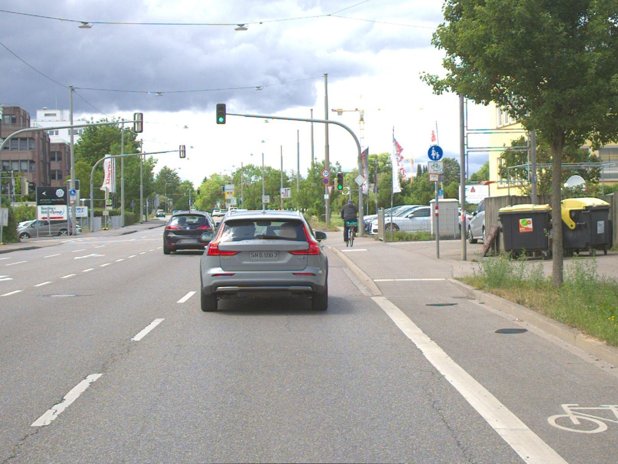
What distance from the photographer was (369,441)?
857 centimetres

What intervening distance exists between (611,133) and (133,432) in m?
14.8

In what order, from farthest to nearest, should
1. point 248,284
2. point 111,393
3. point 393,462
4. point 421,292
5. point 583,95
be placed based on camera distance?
point 421,292
point 583,95
point 248,284
point 111,393
point 393,462

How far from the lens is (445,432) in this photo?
8981 millimetres

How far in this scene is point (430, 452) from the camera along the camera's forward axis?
8217 mm

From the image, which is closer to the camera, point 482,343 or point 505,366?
point 505,366

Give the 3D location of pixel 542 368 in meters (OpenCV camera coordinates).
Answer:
(2.21, 1.28, 12.54)

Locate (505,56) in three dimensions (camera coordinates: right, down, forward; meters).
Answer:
(3.06, -2.72, 20.72)

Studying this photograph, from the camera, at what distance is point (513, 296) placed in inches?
802

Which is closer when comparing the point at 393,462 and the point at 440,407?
the point at 393,462

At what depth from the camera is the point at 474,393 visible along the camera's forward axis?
10802mm

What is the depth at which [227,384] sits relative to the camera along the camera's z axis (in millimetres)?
11201

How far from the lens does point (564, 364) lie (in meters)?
12.7

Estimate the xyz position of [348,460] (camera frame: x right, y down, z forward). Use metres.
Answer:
(0.23, 1.36, 7.96)

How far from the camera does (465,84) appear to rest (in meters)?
22.5

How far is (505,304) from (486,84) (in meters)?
4.05

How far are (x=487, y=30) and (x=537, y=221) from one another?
39.8ft

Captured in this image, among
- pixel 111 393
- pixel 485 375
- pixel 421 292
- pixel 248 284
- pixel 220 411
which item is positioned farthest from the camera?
pixel 421 292

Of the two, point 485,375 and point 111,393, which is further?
point 485,375

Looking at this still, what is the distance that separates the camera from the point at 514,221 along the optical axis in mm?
32396

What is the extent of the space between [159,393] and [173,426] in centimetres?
170

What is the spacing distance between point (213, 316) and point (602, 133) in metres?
7.69

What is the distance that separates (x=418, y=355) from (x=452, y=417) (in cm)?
391
